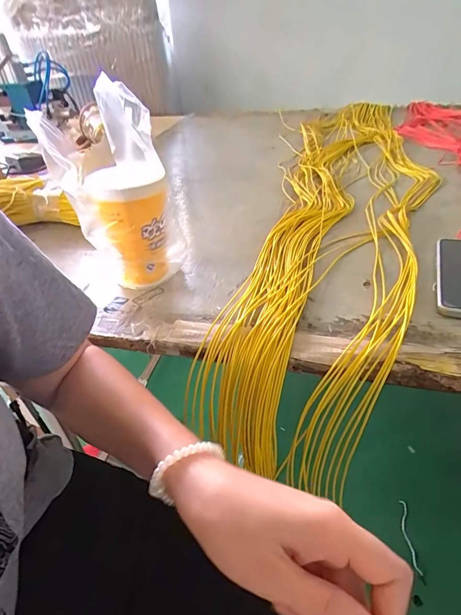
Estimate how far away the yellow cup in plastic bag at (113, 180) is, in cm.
40.8
